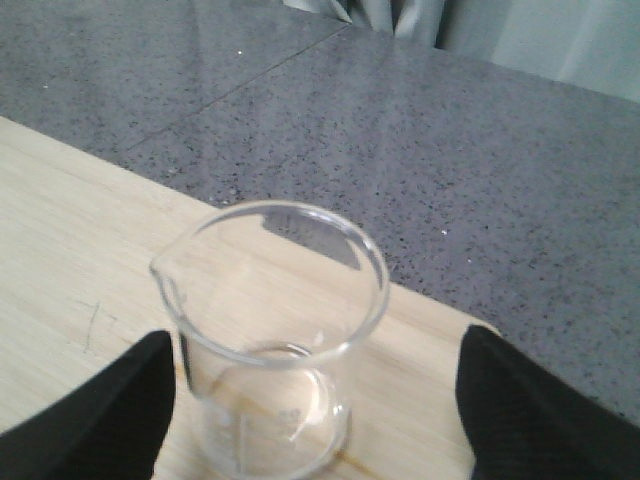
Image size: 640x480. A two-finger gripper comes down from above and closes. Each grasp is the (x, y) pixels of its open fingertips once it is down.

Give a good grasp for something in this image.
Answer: [[261, 339], [369, 418]]

